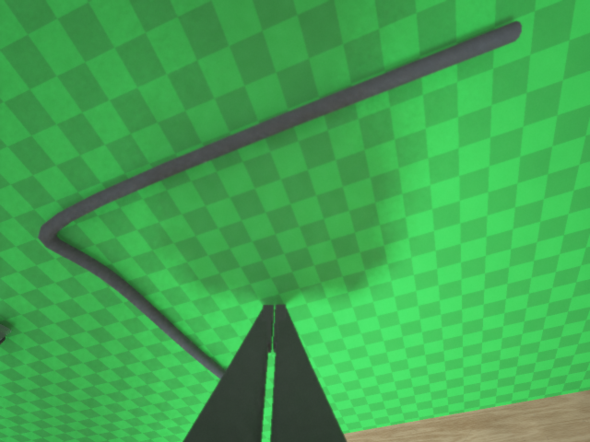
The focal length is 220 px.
In the photo, the spot at pixel <25, 435> is found to the left of the gripper.
Measured along the approach axis, the fingertips are short of the spot at pixel <29, 410> by 0.7 cm.
Along the tool axis, the spot at pixel <25, 435> sits beyond the tool tip by 0.7 cm.
